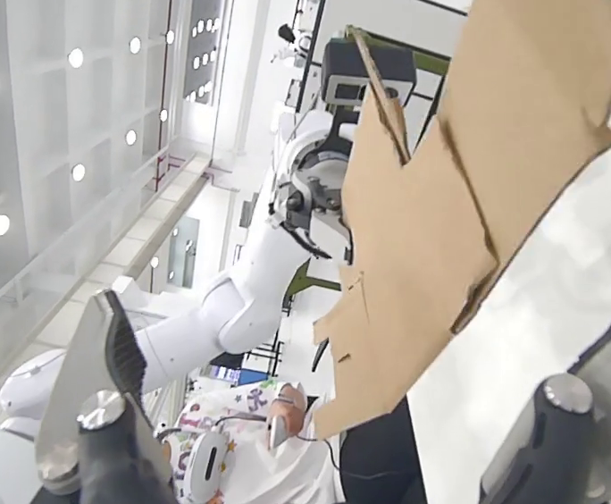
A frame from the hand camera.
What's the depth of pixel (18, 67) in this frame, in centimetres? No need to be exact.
467 cm.
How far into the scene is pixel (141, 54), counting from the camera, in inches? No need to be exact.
254 in.
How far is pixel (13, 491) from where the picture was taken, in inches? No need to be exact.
16 in.
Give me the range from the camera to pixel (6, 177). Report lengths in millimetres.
4926 mm.
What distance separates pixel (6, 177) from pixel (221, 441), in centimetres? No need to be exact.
516 cm.
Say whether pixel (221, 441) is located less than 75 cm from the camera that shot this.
No.
